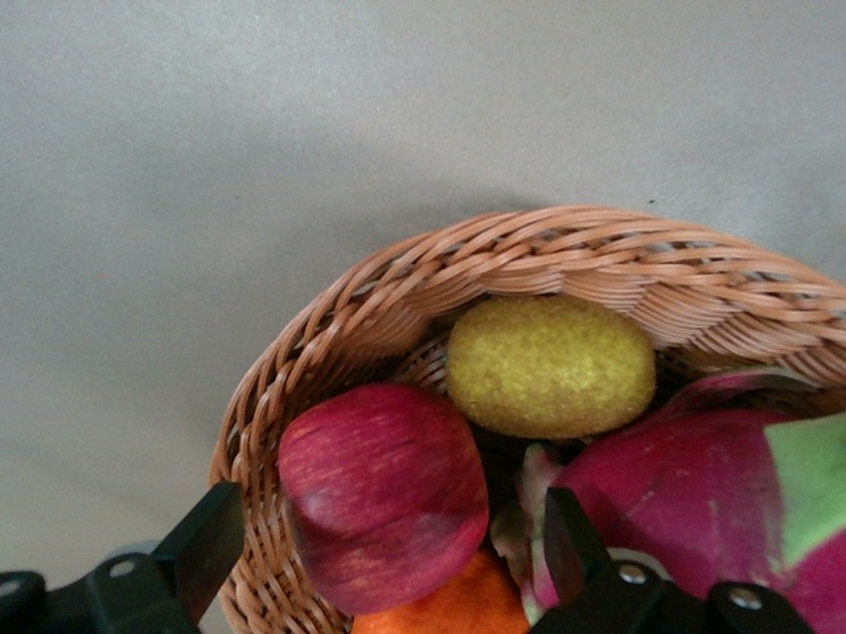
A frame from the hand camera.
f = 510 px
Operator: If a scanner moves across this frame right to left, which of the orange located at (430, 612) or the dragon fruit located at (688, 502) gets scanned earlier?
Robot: the dragon fruit
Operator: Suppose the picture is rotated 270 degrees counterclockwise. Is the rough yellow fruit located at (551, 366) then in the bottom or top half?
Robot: bottom
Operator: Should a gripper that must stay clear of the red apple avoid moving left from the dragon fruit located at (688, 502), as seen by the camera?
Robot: yes
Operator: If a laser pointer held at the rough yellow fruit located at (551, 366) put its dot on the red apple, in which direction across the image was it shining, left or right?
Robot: left
